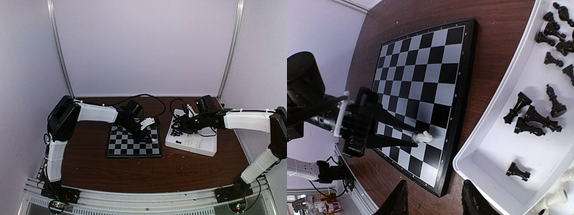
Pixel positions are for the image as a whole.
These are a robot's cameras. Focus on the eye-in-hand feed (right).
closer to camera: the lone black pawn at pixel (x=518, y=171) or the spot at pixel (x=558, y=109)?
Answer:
The spot at pixel (x=558, y=109) is the nearer one.
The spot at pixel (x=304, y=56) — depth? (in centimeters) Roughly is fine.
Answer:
Maybe 14 cm.
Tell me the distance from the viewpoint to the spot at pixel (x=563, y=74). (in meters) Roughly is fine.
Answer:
Close to 0.13 m.
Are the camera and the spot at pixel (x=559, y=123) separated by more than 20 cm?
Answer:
No.
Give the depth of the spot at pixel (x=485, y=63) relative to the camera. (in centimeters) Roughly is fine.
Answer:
It's roughly 20 cm from the lens.
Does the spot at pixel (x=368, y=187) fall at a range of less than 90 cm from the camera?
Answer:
Yes.
